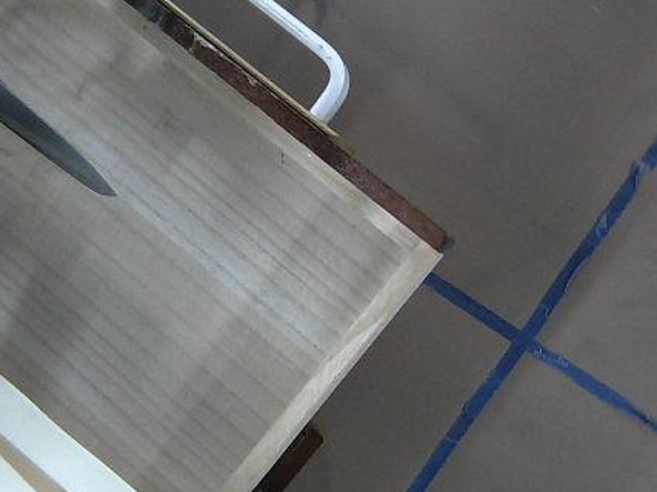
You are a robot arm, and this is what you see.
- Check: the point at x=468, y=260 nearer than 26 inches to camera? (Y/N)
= Y
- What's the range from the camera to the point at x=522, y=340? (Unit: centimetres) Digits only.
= 45.8
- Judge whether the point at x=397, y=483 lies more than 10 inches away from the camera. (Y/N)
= Y
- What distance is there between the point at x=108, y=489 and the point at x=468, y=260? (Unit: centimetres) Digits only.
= 26.5
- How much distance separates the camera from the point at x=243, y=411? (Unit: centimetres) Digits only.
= 37.9
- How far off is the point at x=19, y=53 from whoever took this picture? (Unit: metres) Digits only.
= 0.411
